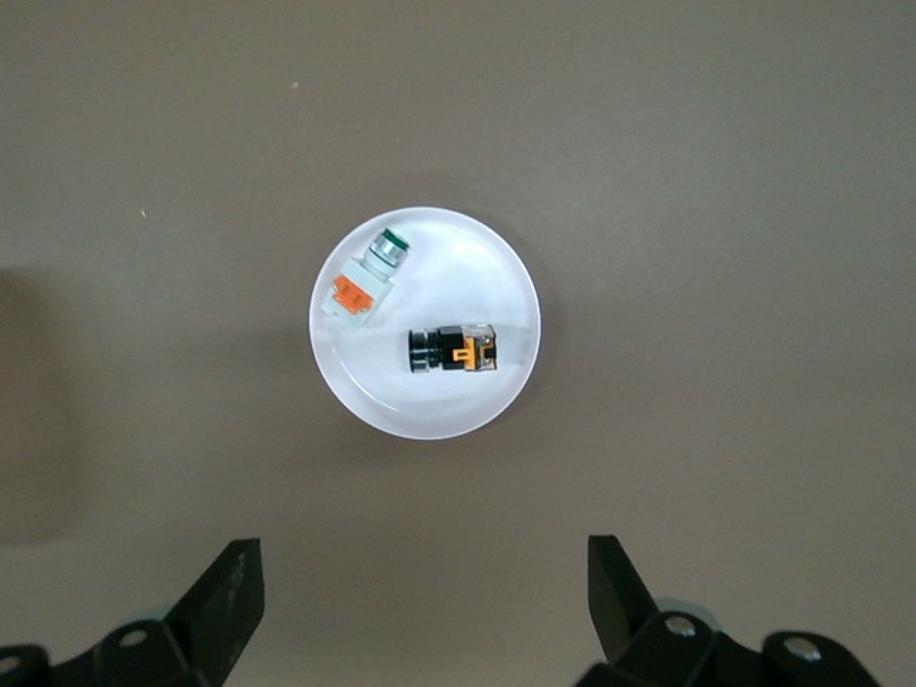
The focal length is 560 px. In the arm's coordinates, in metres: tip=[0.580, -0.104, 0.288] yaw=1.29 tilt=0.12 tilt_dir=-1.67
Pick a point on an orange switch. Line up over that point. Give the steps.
Orange switch: pixel (452, 349)
Where the gripper would land: (485, 370)
Gap right in the image: about -0.023 m
Gap up in the image: about 0.021 m
Image right, in the arm's axes = (cos(yaw), sin(yaw)) = (cos(1.29), sin(1.29)) = (0.277, 0.961)
Image up, in the arm's axes = (-sin(yaw), cos(yaw)) = (-0.961, 0.277)
Move = gap right * image right + gap up * image up = -0.023 * (0.277, 0.961) + 0.021 * (-0.961, 0.277) = (-0.027, -0.016) m
New position = tip + move = (0.580, -0.104) + (-0.027, -0.016) = (0.553, -0.120) m
Length of the move = sqrt((-0.027)^2 + (-0.016)^2) = 0.031 m
Lined up before the move (within 0.02 m)? 0.031 >= 0.02, so no
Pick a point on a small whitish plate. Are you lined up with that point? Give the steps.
Small whitish plate: pixel (428, 407)
Where the gripper would land: (485, 370)
Gap right in the image: about -0.048 m
Gap up in the image: about -0.033 m
Image right, in the arm's axes = (cos(yaw), sin(yaw)) = (cos(1.29), sin(1.29)) = (0.277, 0.961)
Image up, in the arm's axes = (-sin(yaw), cos(yaw)) = (-0.961, 0.277)
Move = gap right * image right + gap up * image up = -0.048 * (0.277, 0.961) + (-0.033) * (-0.961, 0.277) = (0.018, -0.055) m
New position = tip + move = (0.580, -0.104) + (0.018, -0.055) = (0.598, -0.159) m
Length of the move = sqrt(0.018^2 + (-0.055)^2) = 0.058 m
Lined up (within 0.02 m)? 0.058 >= 0.02, so no
